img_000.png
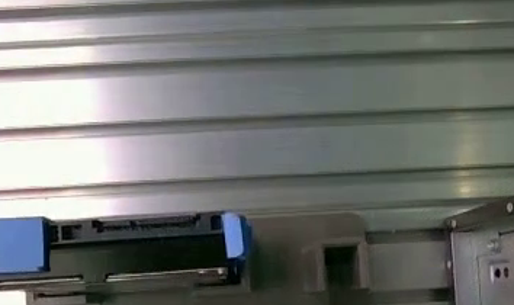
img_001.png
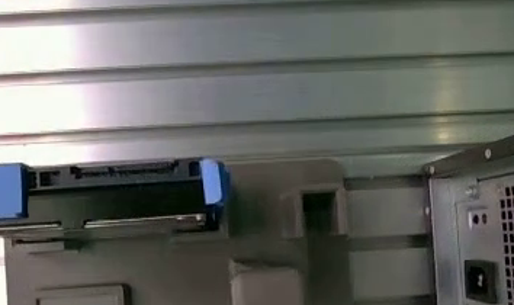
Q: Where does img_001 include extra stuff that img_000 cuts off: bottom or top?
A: Bottom.
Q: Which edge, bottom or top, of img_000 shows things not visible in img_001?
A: Top.
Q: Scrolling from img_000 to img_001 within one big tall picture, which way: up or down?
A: Down.
